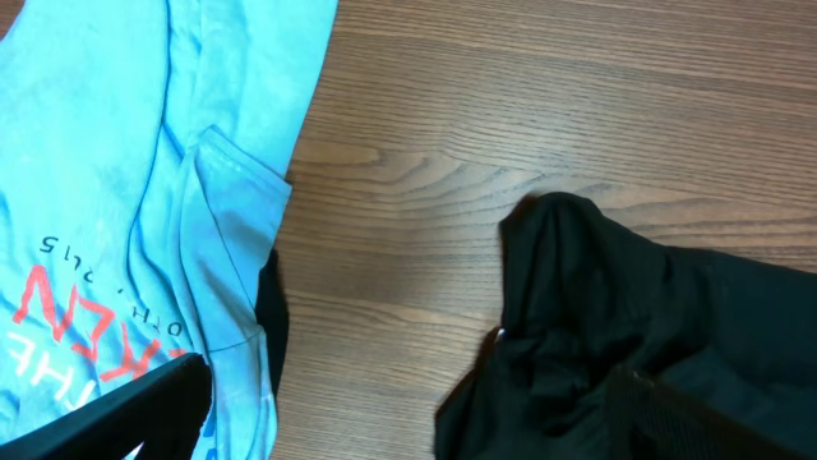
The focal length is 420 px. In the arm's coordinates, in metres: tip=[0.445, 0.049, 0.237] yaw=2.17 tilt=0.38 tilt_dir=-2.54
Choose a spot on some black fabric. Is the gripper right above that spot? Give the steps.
Black fabric: at (271, 302)
Where the gripper would land: (408, 250)
Offset right in the image: about -0.111 m
Offset up in the image: about -0.043 m
Image right, in the arm's axes = (cos(yaw), sin(yaw)) = (cos(2.17), sin(2.17)) = (-0.564, 0.826)
Image up, in the arm's axes = (-sin(yaw), cos(yaw)) = (-0.826, -0.564)
Move = offset right * image right + offset up * image up = -0.111 * (-0.564, 0.826) + (-0.043) * (-0.826, -0.564) = (0.098, -0.067) m
Target = tip + move = (0.445, 0.049) + (0.098, -0.067) = (0.543, -0.018) m
Distance to move = sqrt(0.098^2 + (-0.067)^2) = 0.119 m
Lined up (within 0.02 m)? 0.119 >= 0.02, so no
